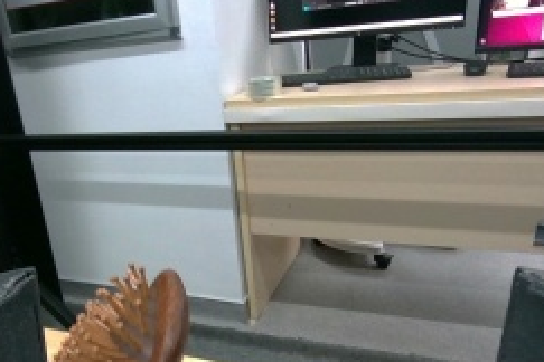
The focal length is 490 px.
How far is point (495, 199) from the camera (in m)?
1.22
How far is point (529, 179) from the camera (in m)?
1.16
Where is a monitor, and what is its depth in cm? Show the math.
Location: (361, 14)
Edges: (269, 25), (462, 25)
Span in pixels = 462 − 269 = 193 px
Real span ≈ 58.4 cm
Distance = focal length × real span ÷ span in pixels = 490 × 58.4 ÷ 193 = 148.3 cm
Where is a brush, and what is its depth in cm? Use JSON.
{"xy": [117, 358], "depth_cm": 18.7}
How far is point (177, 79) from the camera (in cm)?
136.5
